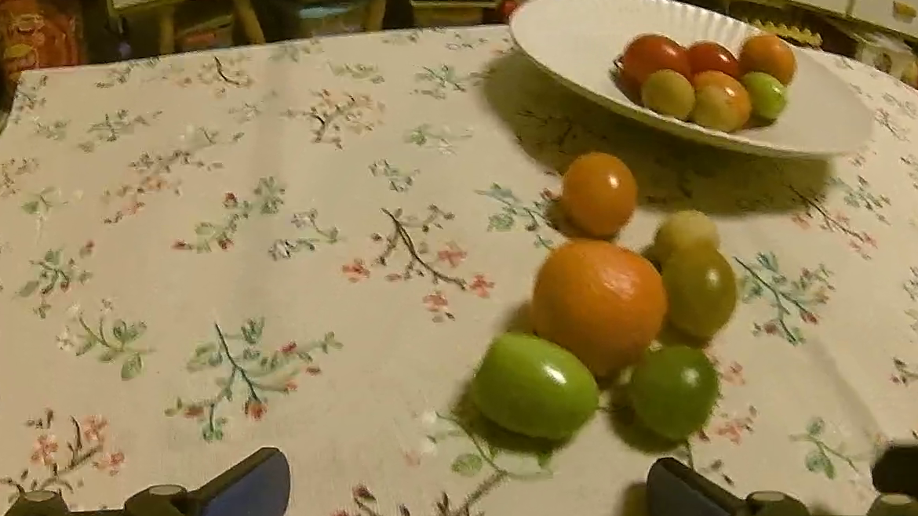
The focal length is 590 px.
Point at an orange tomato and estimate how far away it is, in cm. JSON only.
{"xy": [598, 191], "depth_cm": 21.4}
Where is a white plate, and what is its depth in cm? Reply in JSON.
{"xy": [832, 132], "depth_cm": 25.2}
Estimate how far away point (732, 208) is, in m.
0.24
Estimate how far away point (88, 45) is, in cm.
100.2
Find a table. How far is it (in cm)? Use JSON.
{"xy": [171, 257], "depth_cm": 20.3}
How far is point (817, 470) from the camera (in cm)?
15.6
